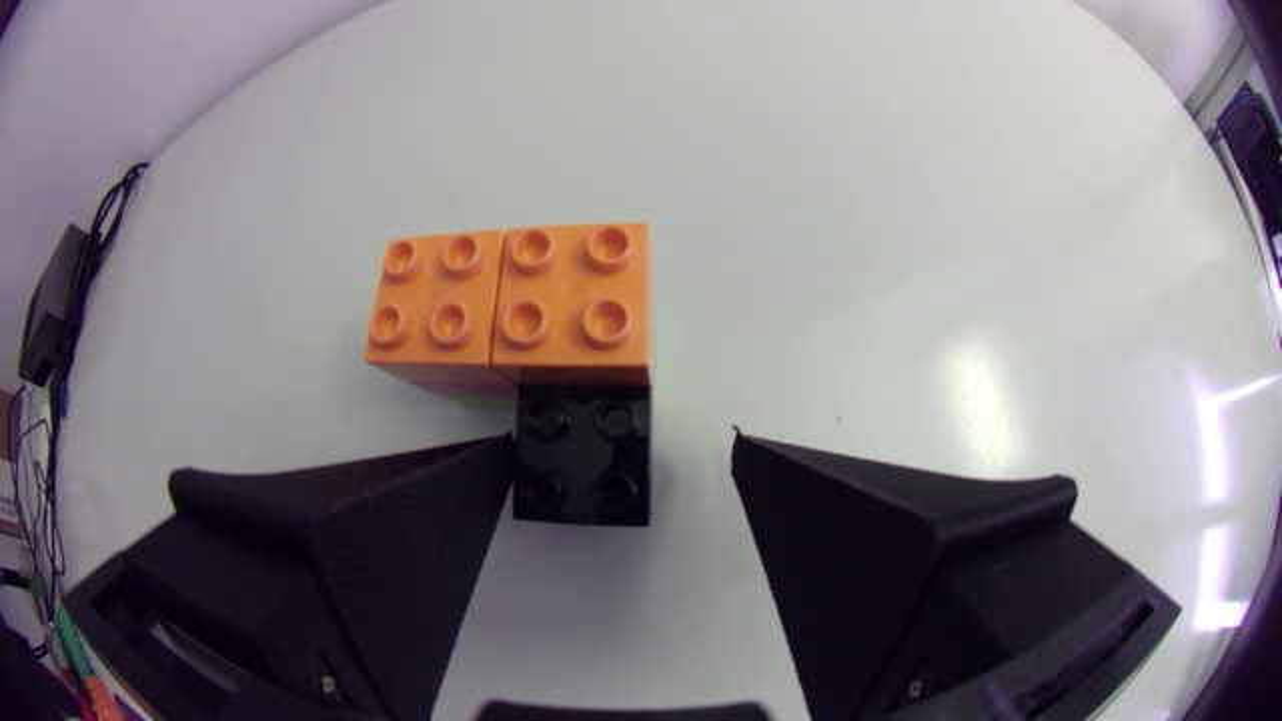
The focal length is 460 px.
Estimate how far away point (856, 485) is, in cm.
6.4
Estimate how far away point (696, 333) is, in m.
0.144
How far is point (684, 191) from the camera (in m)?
0.162
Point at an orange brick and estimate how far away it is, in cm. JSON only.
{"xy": [571, 321], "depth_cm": 9.2}
